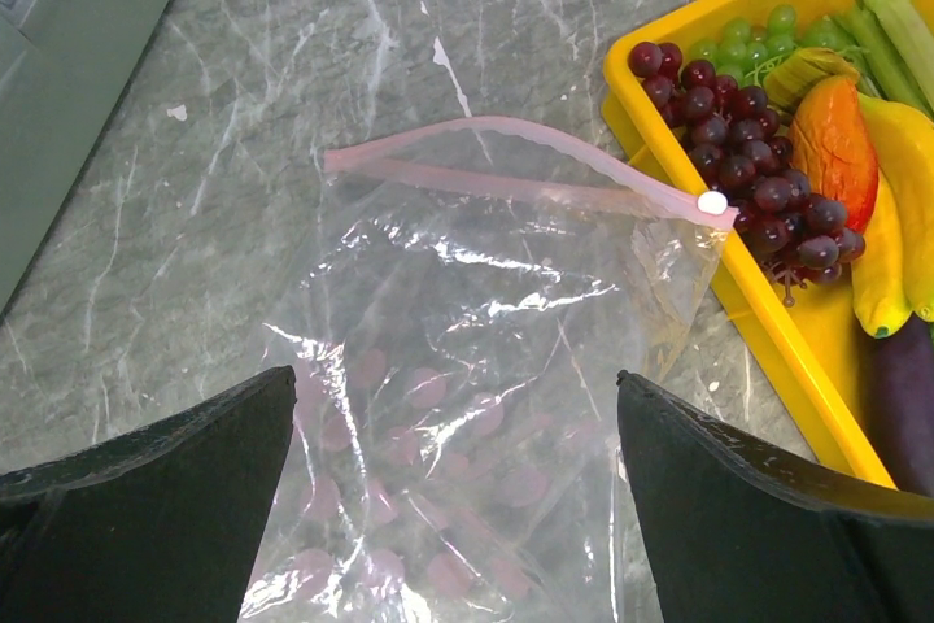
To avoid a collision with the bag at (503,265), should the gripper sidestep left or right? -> Left.
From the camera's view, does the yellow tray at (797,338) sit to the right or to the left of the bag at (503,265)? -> Right.
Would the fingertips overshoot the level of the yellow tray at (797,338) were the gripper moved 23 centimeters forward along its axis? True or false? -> True.
